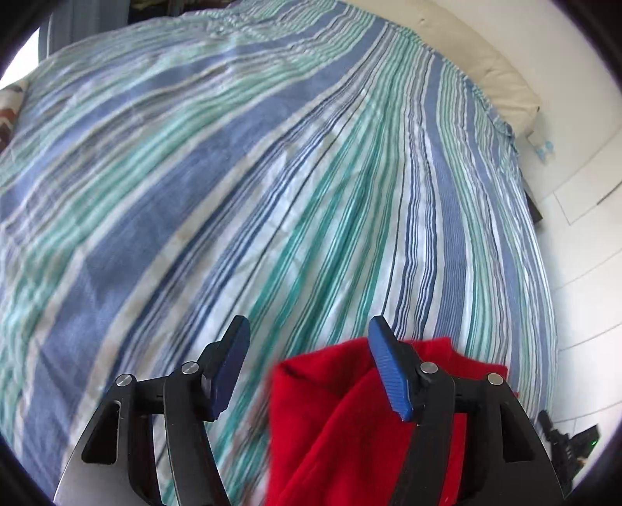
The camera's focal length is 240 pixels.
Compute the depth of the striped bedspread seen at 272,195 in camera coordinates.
22.3 centimeters
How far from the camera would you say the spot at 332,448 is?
12.4 centimeters
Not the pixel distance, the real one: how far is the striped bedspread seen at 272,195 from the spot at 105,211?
16.1 centimeters
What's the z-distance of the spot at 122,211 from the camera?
15.9 centimeters
